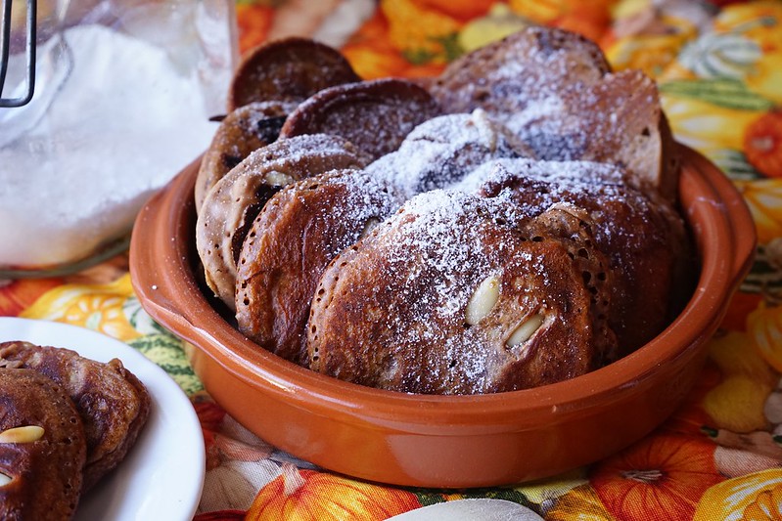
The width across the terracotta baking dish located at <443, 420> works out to six inches.
